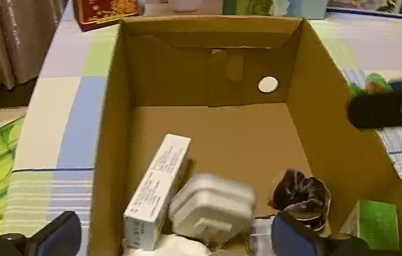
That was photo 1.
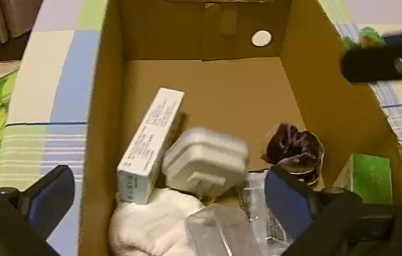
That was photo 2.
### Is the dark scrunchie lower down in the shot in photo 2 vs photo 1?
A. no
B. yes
A. no

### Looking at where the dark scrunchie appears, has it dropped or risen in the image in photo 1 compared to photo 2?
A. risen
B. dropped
B. dropped

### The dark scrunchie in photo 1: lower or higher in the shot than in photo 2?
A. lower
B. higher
A. lower

